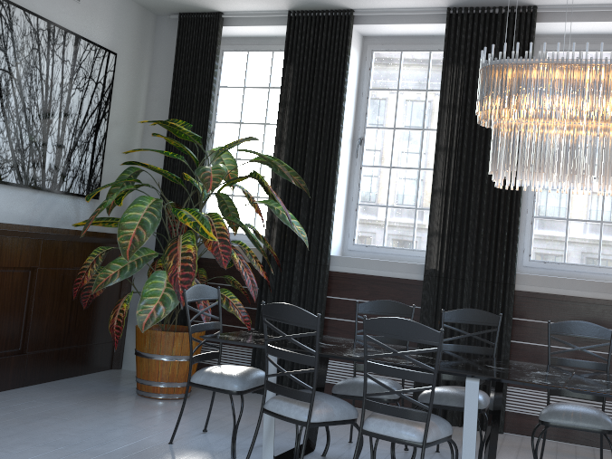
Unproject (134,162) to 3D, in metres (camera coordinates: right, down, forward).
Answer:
(-1.32, -0.52, 6.28)

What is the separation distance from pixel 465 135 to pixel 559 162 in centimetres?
215

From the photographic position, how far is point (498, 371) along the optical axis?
4.16 meters

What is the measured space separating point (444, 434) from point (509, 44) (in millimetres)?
3420

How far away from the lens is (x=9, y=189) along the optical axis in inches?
236

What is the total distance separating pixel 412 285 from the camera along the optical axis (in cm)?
645

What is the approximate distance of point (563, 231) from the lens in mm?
6329

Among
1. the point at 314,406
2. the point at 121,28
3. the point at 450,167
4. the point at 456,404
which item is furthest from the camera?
the point at 121,28

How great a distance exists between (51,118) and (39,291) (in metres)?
1.34

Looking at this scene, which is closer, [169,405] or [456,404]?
[456,404]

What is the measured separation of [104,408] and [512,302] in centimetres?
306

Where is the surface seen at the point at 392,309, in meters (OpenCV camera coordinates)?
(0.58, 0.53, 5.33)

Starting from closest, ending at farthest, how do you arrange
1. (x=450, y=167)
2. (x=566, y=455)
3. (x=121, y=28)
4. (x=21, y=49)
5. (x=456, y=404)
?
(x=456, y=404) → (x=566, y=455) → (x=21, y=49) → (x=450, y=167) → (x=121, y=28)

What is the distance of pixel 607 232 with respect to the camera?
619 cm

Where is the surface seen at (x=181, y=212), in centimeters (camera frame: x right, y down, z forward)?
(-90, -13, 593)

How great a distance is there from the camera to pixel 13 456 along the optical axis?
4439mm

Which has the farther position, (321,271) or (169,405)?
(321,271)

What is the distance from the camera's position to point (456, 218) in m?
6.26

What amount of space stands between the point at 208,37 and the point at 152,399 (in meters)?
3.23

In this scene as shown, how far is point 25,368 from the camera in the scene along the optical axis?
6.32 m

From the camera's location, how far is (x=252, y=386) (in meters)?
4.88

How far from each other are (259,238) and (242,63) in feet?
6.37

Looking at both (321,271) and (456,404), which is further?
(321,271)
